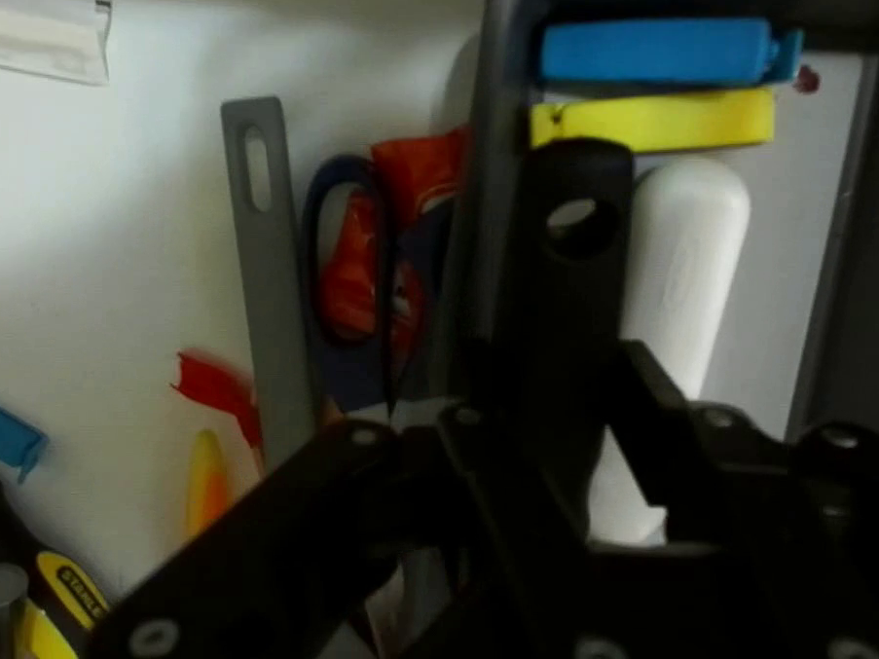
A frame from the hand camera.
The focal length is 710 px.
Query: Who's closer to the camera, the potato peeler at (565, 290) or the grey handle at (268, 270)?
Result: The potato peeler is closer to the camera.
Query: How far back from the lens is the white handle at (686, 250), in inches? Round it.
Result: It's roughly 7 inches from the lens.
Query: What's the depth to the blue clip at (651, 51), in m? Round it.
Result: Approximately 0.17 meters.
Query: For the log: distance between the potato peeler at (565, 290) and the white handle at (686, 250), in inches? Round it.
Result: Somewhere around 2 inches.
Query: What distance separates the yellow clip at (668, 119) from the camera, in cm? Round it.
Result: Somewhere near 18 centimeters.
